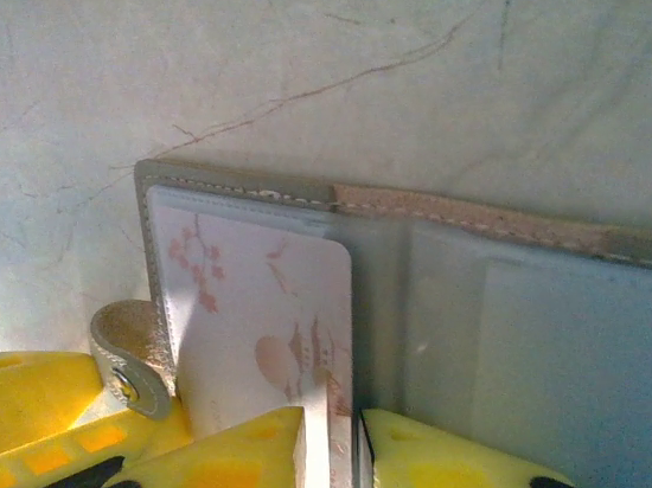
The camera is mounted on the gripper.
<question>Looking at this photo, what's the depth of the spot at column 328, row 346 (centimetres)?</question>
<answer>9.1 centimetres</answer>
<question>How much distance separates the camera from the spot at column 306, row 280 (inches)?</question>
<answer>3.6 inches</answer>
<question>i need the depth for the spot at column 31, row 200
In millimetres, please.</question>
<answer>162 millimetres</answer>
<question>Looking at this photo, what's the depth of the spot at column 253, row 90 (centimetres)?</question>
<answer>9.2 centimetres</answer>
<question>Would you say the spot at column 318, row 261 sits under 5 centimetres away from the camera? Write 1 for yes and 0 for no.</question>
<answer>0</answer>
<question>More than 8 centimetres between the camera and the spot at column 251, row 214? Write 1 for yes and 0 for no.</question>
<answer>1</answer>
